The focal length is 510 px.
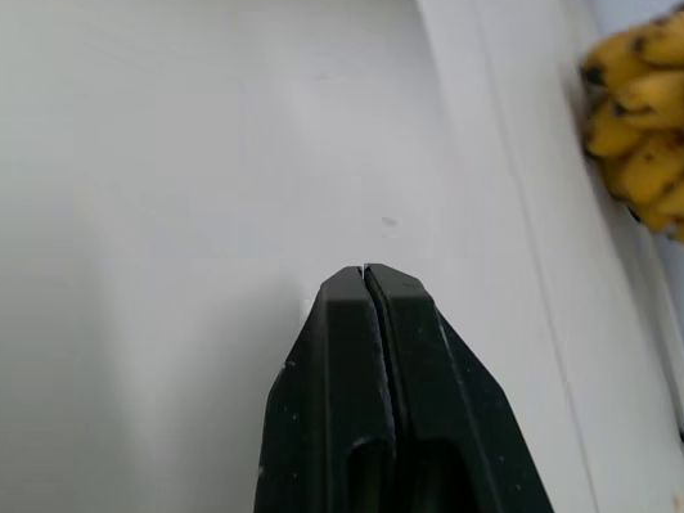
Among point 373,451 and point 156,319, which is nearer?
point 373,451

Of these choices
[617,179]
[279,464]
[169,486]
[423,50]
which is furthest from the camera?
[617,179]

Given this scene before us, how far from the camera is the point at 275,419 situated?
63 mm

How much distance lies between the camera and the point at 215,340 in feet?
0.307

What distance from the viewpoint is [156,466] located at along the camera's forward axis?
0.266 ft

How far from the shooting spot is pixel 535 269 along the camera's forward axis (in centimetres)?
24.0

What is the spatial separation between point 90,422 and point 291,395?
0.035m

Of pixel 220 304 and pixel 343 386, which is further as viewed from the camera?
pixel 220 304

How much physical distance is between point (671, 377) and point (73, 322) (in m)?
0.475

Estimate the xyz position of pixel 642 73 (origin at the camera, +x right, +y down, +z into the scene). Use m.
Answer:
(0.195, -0.119, 0.333)

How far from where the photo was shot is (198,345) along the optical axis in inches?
3.59

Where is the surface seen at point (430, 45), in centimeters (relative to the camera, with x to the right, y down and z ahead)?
(3.6, -8.7, 20.7)

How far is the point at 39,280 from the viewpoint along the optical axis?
0.075 m

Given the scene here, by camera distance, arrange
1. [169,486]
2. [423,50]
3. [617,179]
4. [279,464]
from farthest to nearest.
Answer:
[617,179], [423,50], [169,486], [279,464]

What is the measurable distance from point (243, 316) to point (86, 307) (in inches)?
1.17

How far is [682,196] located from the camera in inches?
13.43

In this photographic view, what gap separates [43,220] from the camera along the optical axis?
0.255 ft

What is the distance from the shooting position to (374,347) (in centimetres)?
6.8

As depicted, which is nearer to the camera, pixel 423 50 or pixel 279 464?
pixel 279 464

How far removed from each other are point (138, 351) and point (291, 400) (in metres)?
0.034

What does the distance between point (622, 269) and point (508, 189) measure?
7.93 inches

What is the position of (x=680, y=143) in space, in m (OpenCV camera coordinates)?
(0.220, -0.074, 0.335)

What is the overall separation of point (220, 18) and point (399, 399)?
9.9 centimetres
